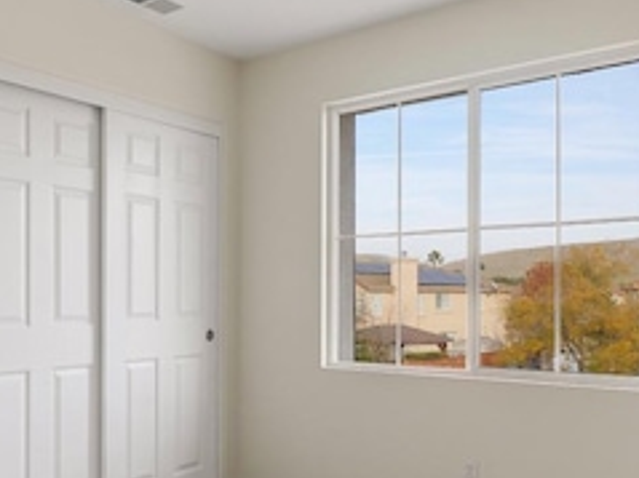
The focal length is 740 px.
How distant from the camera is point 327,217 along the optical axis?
400 cm

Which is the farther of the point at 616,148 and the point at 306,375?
the point at 306,375

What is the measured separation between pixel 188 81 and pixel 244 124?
46cm

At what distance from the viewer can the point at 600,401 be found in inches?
122

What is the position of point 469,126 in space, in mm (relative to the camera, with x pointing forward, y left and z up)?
(3621, -693, 515)

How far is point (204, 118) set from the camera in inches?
162

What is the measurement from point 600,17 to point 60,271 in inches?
101

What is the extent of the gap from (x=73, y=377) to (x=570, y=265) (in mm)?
2304

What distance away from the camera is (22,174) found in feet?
10.5

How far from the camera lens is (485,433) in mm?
3386

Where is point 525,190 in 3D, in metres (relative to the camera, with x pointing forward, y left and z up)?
(3.43, -0.91, 0.20)

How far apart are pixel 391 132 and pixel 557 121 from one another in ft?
2.83

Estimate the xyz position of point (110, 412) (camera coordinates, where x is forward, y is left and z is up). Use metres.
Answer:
(3.51, 1.03, -0.86)

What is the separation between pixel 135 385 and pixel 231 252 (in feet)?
3.25

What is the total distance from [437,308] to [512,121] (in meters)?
0.94

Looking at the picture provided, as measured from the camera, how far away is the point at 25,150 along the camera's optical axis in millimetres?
3223

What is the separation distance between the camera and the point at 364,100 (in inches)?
155

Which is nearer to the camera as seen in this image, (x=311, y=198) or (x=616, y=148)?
(x=616, y=148)

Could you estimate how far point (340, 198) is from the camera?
4057 millimetres

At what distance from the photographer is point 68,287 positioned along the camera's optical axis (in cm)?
337

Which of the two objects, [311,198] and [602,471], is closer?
[602,471]
